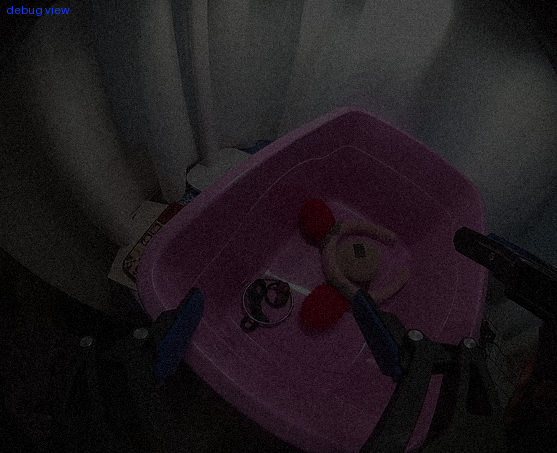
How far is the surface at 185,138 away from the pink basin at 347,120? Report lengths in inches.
10.3 inches.

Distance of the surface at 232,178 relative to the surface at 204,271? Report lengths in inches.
3.6 inches.

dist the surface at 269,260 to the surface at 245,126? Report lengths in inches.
11.3 inches.

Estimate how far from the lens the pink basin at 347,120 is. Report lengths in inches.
10.4 inches.

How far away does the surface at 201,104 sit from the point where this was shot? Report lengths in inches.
11.4 inches.

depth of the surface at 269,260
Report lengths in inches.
12.8 inches.

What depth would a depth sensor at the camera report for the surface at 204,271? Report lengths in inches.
7.6 inches.

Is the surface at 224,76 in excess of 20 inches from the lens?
No.

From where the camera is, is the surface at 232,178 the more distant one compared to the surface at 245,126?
No.

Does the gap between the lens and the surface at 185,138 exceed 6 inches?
Yes.

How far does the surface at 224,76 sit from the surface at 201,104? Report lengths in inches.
2.4 inches.

